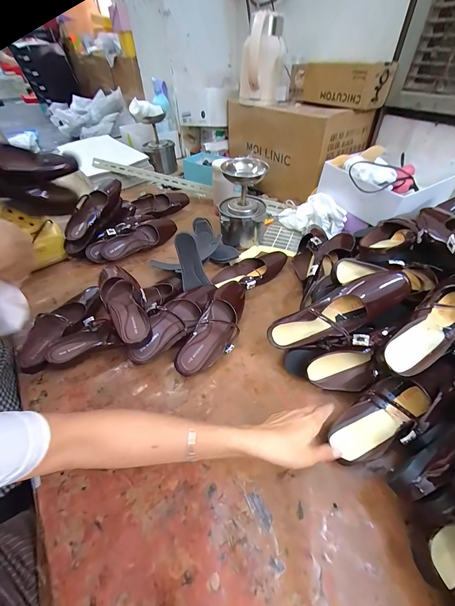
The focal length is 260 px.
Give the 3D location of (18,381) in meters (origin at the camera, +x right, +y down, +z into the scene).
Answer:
(-0.415, 0.157, 0.516)

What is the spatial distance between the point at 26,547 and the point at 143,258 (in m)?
0.660

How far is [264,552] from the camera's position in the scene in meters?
0.334

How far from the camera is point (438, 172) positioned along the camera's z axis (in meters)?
0.798

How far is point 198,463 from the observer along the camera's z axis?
402 millimetres

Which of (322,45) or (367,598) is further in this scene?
(322,45)

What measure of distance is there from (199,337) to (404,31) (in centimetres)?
100.5

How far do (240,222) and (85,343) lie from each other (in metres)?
0.503

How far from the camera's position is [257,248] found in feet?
2.690

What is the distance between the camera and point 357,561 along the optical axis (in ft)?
1.076

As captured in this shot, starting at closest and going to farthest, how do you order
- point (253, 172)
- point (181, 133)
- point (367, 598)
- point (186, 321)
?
point (367, 598)
point (186, 321)
point (253, 172)
point (181, 133)

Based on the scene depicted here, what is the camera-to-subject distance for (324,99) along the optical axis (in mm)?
894

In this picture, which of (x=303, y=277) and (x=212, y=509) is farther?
(x=303, y=277)

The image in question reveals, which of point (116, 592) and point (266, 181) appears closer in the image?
point (116, 592)

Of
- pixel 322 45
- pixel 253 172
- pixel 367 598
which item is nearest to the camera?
pixel 367 598

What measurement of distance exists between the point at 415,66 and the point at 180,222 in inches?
32.95

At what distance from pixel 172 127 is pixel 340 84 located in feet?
2.903

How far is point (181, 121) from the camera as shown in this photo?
131.9cm

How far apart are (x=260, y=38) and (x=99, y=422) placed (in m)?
1.157

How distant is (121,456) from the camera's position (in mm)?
303

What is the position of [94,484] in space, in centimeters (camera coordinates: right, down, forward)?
(-20.1, 27.4, 39.2)

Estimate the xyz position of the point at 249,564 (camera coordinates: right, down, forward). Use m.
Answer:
(0.028, 0.328, 0.327)

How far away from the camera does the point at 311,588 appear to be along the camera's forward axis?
1.016 feet
